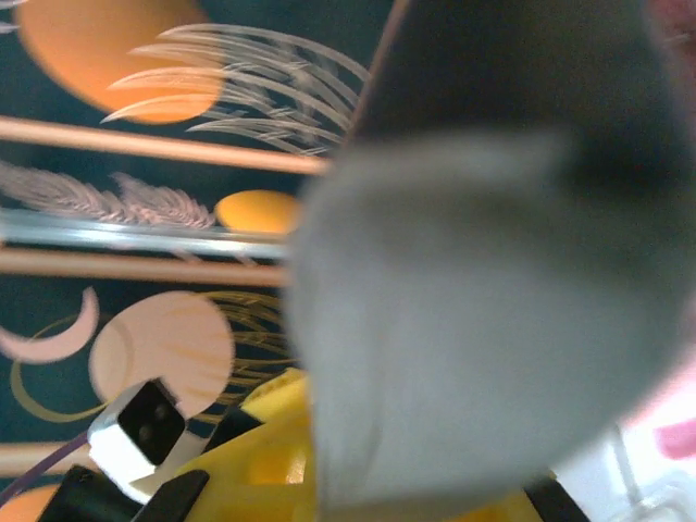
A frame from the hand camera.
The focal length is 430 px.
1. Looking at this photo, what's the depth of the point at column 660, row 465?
0.275 m or so.
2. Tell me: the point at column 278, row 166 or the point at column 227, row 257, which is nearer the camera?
The point at column 278, row 166, I think.
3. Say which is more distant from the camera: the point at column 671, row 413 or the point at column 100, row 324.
The more distant is the point at column 100, row 324.
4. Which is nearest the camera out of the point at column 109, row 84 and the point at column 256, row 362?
The point at column 109, row 84 is closest.
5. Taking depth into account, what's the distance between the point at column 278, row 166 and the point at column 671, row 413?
Around 0.635 m, point to point.
